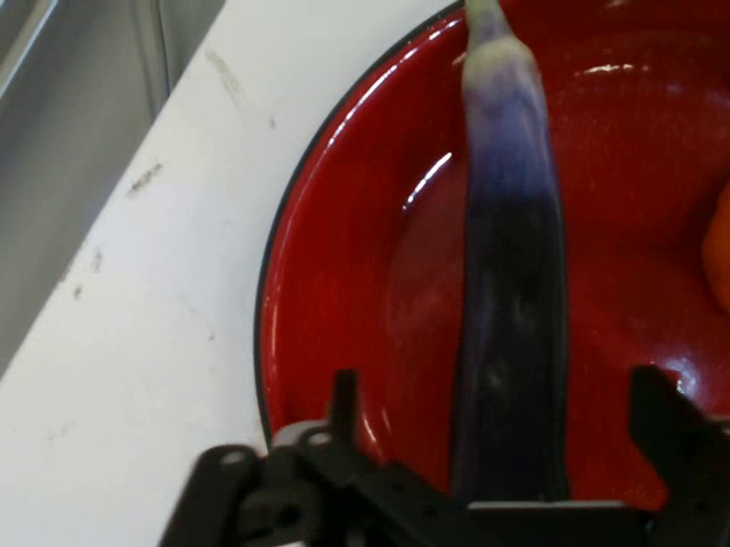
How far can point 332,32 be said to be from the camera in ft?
0.916

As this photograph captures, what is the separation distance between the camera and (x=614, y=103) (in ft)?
0.815

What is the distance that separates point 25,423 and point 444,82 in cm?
22.3

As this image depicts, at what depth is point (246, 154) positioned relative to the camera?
0.283 meters

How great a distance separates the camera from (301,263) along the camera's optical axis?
252 mm

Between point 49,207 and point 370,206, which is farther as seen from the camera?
point 49,207

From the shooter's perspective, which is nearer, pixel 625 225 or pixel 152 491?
pixel 625 225

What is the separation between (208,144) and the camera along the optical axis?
28.7cm

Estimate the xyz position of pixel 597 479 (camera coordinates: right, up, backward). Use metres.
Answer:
(0.080, -0.072, -0.241)

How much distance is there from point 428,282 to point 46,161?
14.39 inches

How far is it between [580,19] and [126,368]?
218 mm

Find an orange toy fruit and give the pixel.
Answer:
(721, 262)

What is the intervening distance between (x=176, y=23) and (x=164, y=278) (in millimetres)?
352

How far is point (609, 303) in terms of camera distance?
9.63 inches

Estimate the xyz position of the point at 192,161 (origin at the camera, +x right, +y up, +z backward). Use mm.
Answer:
(-72, 47, -288)

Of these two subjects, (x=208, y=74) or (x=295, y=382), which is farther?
(x=208, y=74)

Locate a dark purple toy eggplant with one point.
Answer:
[510,343]

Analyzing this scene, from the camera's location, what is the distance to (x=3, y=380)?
0.301 metres

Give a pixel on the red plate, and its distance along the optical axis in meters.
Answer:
[332,296], 0.261 meters

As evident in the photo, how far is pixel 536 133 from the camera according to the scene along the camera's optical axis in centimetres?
22.4
